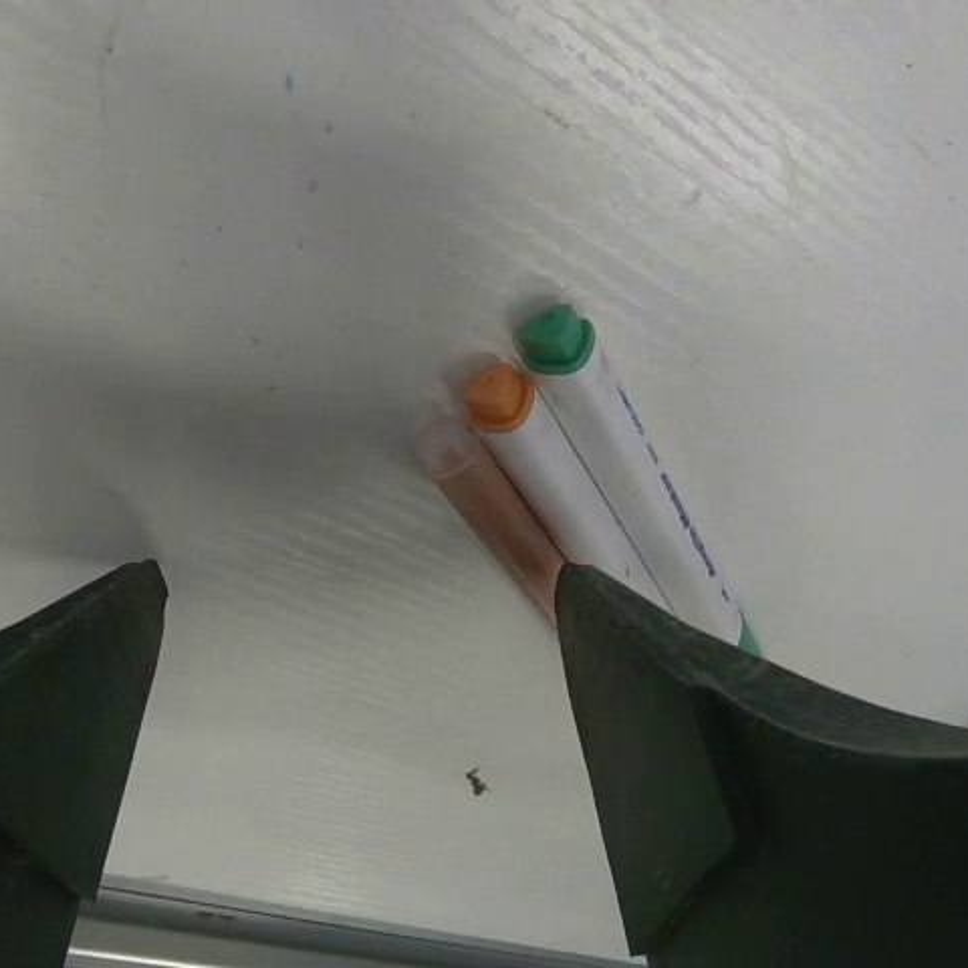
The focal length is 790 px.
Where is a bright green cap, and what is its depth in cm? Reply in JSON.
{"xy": [555, 341], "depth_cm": 13.2}
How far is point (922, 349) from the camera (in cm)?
15.0
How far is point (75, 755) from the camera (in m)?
0.11
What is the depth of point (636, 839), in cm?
10.8
